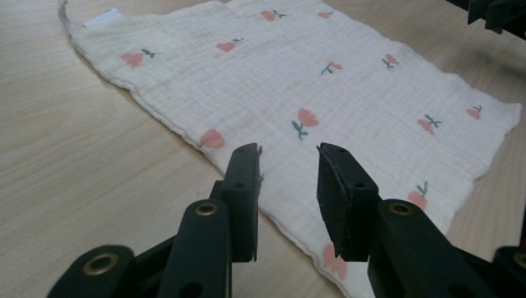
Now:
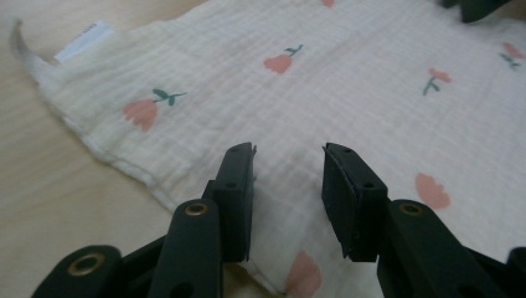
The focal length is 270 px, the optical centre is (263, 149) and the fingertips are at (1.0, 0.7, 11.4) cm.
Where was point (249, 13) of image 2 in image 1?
[213, 18]
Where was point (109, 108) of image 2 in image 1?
[113, 53]
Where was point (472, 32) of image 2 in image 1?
[368, 46]
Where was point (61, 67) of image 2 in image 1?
[86, 29]
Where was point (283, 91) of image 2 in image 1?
[225, 60]
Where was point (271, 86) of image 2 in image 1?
[218, 57]
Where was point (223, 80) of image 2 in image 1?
[187, 49]
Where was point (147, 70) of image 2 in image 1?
[140, 38]
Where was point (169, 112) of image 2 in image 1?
[149, 60]
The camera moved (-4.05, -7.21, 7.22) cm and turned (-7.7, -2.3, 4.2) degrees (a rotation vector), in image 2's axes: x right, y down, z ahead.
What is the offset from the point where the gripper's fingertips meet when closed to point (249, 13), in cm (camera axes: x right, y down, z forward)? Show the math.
Same point in image 1: (213, 18)
Lens distortion: small
Without the rotation = (213, 18) rotated by (7.7, 2.3, -4.2) degrees = (209, -25)
Shift in x = 209 - 249 = -40 px
Pixels from centre = 209 - 263 = -54 px
Depth = (focal length * move right - pixels from centre * move ahead) / shift = (270 * (-4.05) - (-54) * 7.22) / (-40) = (-1093.5 - (-389.88)) / (-40) = -703.62 / (-40) = 17.6 cm
Right of the camera = (x - centre x) * depth / focal length = (249 - 263) * 17.6 / 270 = -0.9 cm
Down from the camera = (y - centre y) * depth / focal length = (13 - 149) * 17.6 / 270 = -8.9 cm
Offset = (right, down, depth) - fingertips = (-0.9, -8.9, 17.6) - (1.0, 0.7, 11.4) = (-1.9, -9.6, 6.2) cm
Is that point where the fingertips would close? no
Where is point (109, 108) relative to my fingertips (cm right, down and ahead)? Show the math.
Same point in image 1: (113, 53)
Lens distortion: small
Without the rotation = (113, 53) rotated by (7.7, 2.3, -4.2) degrees = (111, 24)
Shift in y = 24 - 108 = -84 px
Pixels from centre = 24 - 149 = -125 px
Depth = (focal length * move down - pixels from centre * move ahead) / shift = (270 * (-7.21) - (-125) * 7.22) / (-84) = (-1946.7 - (-902.5)) / (-84) = -1044.2 / (-84) = 12.4 cm
Right of the camera = (x - centre x) * depth / focal length = (109 - 263) * 12.4 / 270 = -7.1 cm
Down from the camera = (y - centre y) * depth / focal length = (108 - 149) * 12.4 / 270 = -1.9 cm
Offset = (right, down, depth) - fingertips = (-7.1, -1.9, 12.4) - (1.0, 0.7, 11.4) = (-8.1, -2.6, 1.0) cm
Is that point where the fingertips would close? no
